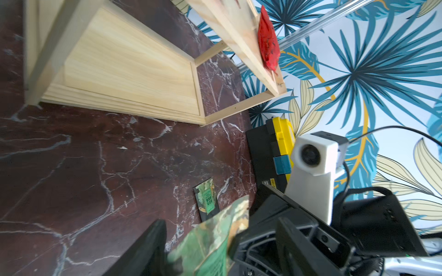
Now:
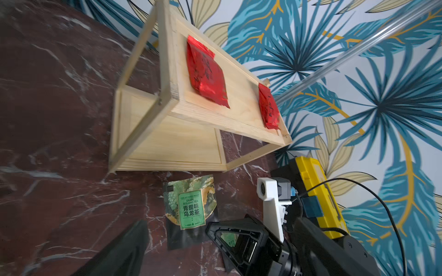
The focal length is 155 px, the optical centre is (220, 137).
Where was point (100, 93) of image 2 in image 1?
out of view
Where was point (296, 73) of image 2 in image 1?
[283, 26]
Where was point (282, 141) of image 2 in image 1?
[276, 89]
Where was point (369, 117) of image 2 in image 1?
[342, 84]
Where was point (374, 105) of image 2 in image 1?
[349, 72]
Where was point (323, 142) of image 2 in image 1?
[297, 106]
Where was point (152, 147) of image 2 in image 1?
[105, 77]
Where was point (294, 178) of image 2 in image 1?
[270, 138]
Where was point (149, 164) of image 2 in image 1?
[103, 101]
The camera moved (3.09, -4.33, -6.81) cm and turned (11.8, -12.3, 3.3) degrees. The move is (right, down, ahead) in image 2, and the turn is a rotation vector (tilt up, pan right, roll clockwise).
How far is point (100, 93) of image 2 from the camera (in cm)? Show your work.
Same point in image 1: out of view, so can't triangulate
Estimated depth ≈ 32.6 cm
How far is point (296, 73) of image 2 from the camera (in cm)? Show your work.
Same point in image 1: (283, 26)
Lens distortion: small, but non-square pixels can throw off triangulation
Estimated depth ≈ 77.4 cm
